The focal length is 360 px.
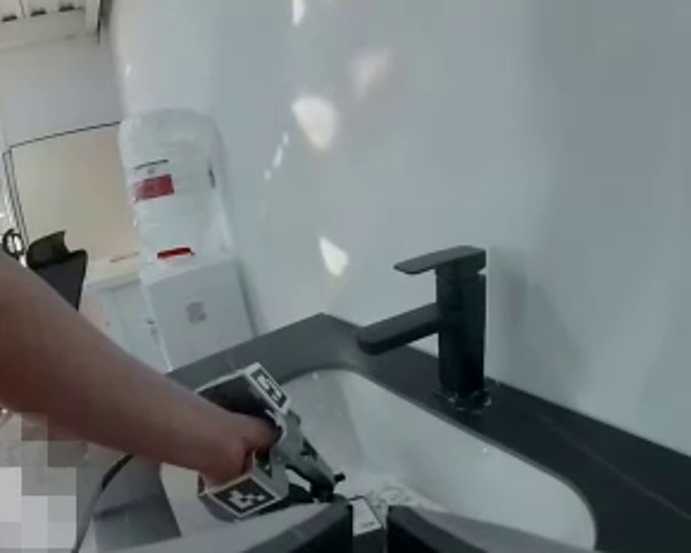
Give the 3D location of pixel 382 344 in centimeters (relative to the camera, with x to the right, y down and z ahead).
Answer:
(3.6, 6.6, 34.6)

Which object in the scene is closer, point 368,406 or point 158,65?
point 368,406

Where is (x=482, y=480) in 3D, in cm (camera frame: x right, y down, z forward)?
(14.7, 21.7, 33.2)

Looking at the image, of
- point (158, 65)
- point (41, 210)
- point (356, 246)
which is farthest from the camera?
point (41, 210)

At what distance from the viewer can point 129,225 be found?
9.487ft

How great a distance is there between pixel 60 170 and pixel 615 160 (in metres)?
3.70

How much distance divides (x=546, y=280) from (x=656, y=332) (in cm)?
12.4

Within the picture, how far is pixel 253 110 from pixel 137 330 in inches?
52.95

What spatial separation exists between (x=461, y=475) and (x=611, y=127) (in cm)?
38.7

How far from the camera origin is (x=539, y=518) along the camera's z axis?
0.27 metres

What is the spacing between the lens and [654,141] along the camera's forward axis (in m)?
0.24

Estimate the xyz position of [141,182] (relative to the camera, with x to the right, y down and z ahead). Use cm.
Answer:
(-58.4, -27.9, 97.0)

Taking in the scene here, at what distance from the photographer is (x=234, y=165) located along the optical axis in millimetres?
962

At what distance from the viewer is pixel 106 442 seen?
25.2cm

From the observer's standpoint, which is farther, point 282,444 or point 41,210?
point 41,210

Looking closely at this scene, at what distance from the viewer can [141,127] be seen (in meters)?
0.95

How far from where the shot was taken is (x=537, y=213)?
0.35 metres

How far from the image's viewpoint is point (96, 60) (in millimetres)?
2769

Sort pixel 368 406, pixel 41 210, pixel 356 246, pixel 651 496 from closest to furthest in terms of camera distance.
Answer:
pixel 651 496 < pixel 368 406 < pixel 356 246 < pixel 41 210

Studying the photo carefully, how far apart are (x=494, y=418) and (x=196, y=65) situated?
1236mm

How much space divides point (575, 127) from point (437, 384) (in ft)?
1.11

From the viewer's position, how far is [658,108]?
22.9 centimetres

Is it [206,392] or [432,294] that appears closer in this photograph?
[206,392]
